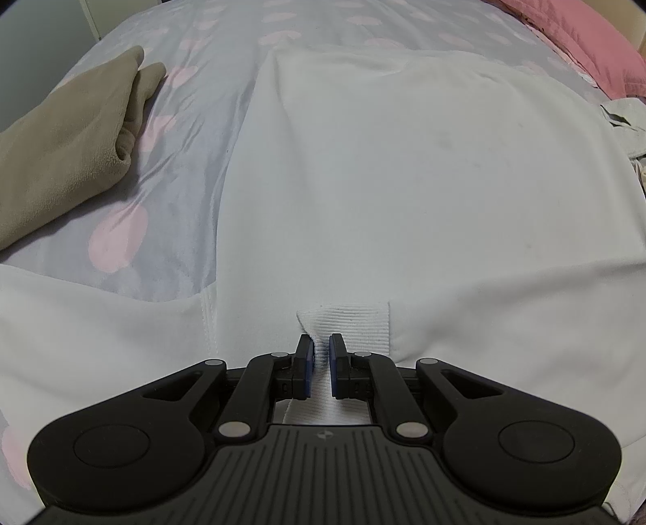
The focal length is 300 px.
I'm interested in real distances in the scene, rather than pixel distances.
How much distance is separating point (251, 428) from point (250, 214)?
0.593ft

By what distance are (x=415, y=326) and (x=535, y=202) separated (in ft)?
0.656

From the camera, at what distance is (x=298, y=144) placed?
273 millimetres

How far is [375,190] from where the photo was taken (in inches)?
9.72

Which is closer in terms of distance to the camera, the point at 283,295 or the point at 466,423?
the point at 466,423

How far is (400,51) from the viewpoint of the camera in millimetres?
388

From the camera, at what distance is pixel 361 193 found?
0.245m

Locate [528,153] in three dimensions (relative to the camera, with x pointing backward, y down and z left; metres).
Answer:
(-0.280, -0.130, -0.243)

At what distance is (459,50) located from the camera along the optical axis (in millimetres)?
409

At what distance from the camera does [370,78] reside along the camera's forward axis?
13.26 inches

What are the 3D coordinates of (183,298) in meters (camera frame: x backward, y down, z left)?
(-0.206, 0.027, 0.104)

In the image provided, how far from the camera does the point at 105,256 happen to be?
0.739ft

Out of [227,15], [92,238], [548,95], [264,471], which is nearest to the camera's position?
[264,471]

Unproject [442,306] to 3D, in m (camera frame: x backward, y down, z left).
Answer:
(-0.185, 0.028, -0.078)

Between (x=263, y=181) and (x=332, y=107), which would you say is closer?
(x=263, y=181)

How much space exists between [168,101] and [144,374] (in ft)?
1.151

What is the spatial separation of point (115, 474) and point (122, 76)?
16.72 inches

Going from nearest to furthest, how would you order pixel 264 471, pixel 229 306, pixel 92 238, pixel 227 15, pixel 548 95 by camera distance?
pixel 264 471 < pixel 229 306 < pixel 92 238 < pixel 548 95 < pixel 227 15

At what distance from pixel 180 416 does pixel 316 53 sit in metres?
0.473

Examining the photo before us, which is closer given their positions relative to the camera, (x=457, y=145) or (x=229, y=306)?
(x=229, y=306)

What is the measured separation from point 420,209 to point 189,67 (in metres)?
0.434

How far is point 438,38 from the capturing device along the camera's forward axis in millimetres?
431

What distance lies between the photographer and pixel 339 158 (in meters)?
0.264
